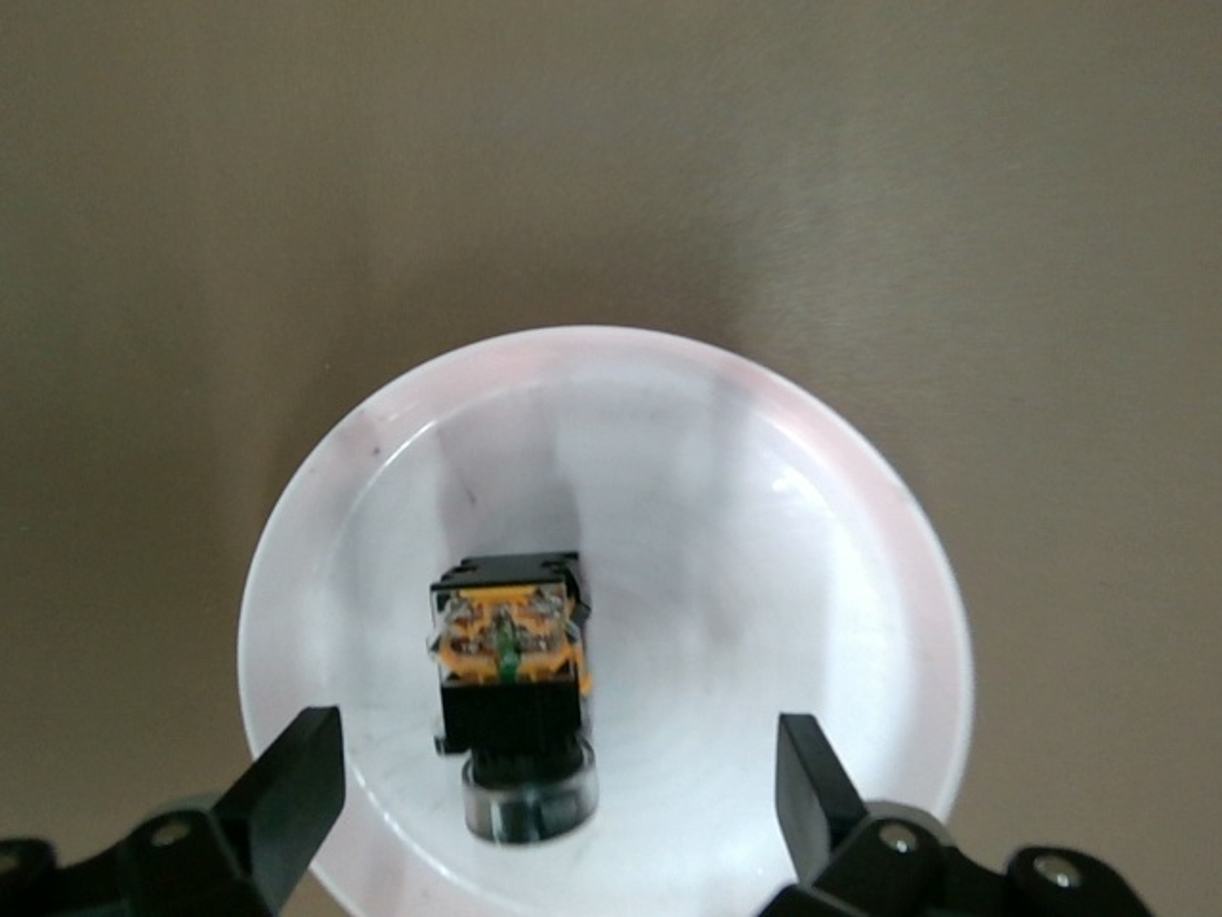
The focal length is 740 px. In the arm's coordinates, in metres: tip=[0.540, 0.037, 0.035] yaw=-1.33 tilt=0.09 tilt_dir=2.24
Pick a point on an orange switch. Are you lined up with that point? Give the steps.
Orange switch: pixel (508, 660)
Spot straight below the gripper: (574, 704)
Error right in the picture: about -0.016 m
Error up in the picture: about 0.011 m
Picture right, in the arm's axes = (cos(yaw), sin(yaw)) = (cos(-1.33), sin(-1.33)) = (0.238, -0.971)
Picture up, in the arm's axes = (-sin(yaw), cos(yaw)) = (0.971, 0.238)
Move = error right * picture right + error up * picture up = -0.016 * (0.238, -0.971) + 0.011 * (0.971, 0.238) = (0.007, 0.018) m
Goal = tip + move = (0.540, 0.037) + (0.007, 0.018) = (0.547, 0.055) m
Length of the move = sqrt(0.007^2 + 0.018^2) = 0.019 m
Lined up (within 0.02 m)? 0.019 < 0.02, so yes
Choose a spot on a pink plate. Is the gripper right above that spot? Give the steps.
Pink plate: pixel (764, 574)
Spot straight below the gripper: (574, 704)
Error right in the picture: about 0.047 m
Error up in the picture: about 0.025 m
Picture right, in the arm's axes = (cos(yaw), sin(yaw)) = (cos(-1.33), sin(-1.33)) = (0.238, -0.971)
Picture up, in the arm's axes = (-sin(yaw), cos(yaw)) = (0.971, 0.238)
Move = error right * picture right + error up * picture up = 0.047 * (0.238, -0.971) + 0.025 * (0.971, 0.238) = (0.035, -0.040) m
Goal = tip + move = (0.540, 0.037) + (0.035, -0.040) = (0.575, -0.003) m
Length of the move = sqrt(0.035^2 + (-0.040)^2) = 0.053 m
Lined up (within 0.02 m)? 0.053 >= 0.02, so no
